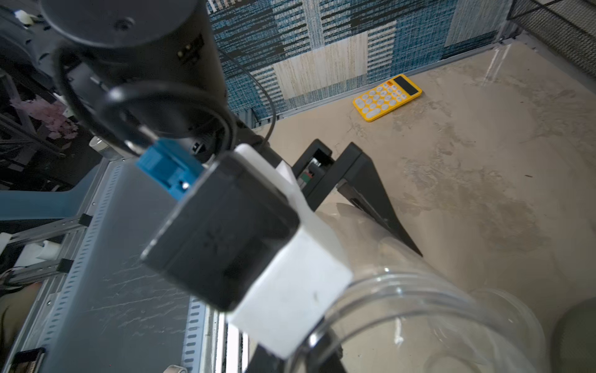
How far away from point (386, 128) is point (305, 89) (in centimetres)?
27.7

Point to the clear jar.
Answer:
(387,258)

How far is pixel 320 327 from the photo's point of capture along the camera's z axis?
68 mm

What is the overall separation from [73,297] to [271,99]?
2.274 feet

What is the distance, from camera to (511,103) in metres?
0.43

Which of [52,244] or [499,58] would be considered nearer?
[499,58]

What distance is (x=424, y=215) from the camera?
0.37 metres

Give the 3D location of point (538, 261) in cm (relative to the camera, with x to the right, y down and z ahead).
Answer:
(34.9, 10.2, 29.9)

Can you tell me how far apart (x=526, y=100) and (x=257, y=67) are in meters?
0.61

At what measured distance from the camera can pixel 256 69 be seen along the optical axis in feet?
1.89

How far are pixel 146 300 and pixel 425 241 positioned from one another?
56.0cm

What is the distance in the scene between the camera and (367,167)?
129mm

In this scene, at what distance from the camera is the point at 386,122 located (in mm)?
494

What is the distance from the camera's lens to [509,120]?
1.351ft

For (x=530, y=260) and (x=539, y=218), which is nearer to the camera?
(x=530, y=260)

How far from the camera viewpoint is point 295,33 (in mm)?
515

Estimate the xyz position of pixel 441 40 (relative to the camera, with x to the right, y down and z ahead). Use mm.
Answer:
(395, -361, 562)

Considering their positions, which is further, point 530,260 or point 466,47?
point 466,47
